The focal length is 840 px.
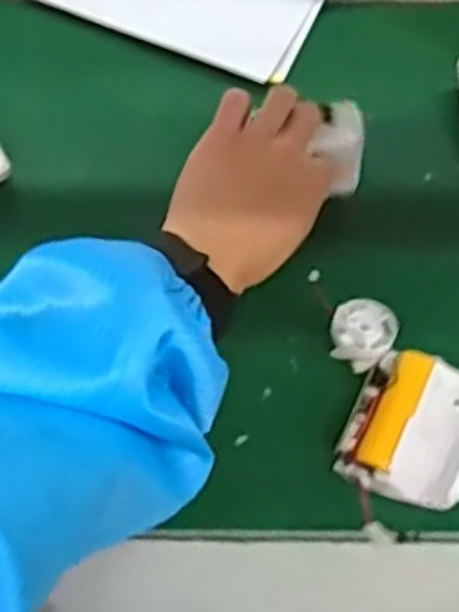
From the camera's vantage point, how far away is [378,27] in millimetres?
650

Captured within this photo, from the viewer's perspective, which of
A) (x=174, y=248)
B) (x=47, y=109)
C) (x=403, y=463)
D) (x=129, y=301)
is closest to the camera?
(x=129, y=301)

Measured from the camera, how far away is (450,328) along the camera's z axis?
551mm

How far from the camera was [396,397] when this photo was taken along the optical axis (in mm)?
478

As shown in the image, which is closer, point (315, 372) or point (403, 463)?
point (403, 463)

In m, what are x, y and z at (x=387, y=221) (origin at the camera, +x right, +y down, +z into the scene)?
(0.104, -0.057, 0.568)

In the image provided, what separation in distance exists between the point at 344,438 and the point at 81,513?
186 mm

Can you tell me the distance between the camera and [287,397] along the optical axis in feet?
1.663

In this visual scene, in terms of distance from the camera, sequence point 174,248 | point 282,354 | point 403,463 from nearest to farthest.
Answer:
1. point 174,248
2. point 403,463
3. point 282,354

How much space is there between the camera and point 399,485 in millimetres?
455

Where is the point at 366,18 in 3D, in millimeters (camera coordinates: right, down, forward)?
(108, -227, 652)

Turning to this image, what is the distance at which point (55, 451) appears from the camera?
0.312 metres

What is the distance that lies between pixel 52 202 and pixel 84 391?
265 millimetres

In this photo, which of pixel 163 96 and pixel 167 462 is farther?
pixel 163 96

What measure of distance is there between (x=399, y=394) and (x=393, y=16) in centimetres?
33.0

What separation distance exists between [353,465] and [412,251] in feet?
0.548

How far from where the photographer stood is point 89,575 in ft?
1.483

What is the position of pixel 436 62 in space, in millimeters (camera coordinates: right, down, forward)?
(158, -188, 645)

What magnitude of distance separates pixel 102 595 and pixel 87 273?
0.619 ft

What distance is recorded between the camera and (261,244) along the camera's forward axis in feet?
1.443

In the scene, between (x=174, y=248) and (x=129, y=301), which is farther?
(x=174, y=248)

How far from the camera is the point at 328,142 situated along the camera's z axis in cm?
52.5

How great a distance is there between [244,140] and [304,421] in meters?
0.166
